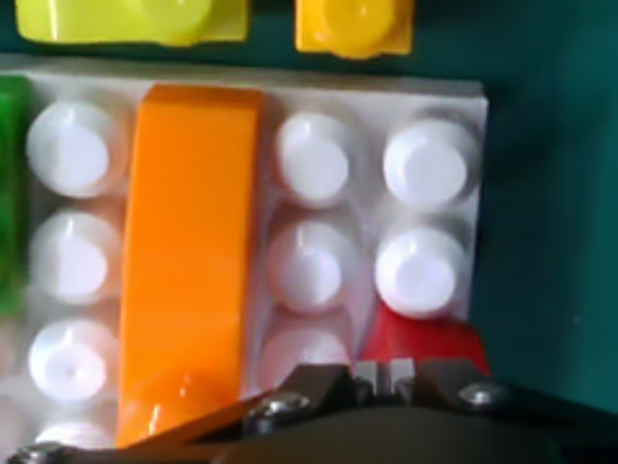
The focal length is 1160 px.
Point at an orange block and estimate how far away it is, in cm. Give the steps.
Location: (189, 238)
Edges: (123, 263), (249, 271)
Span in the image = sqrt((249 - 123)^2 + (271 - 263)^2) = 126 px
Physical span ≈ 3.3 cm
Depth = focal length * physical span / span in the image = 1160 * 3.3 / 126 = 30.4 cm
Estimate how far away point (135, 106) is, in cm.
32.6
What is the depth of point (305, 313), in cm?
33.2
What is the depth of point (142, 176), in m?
0.306
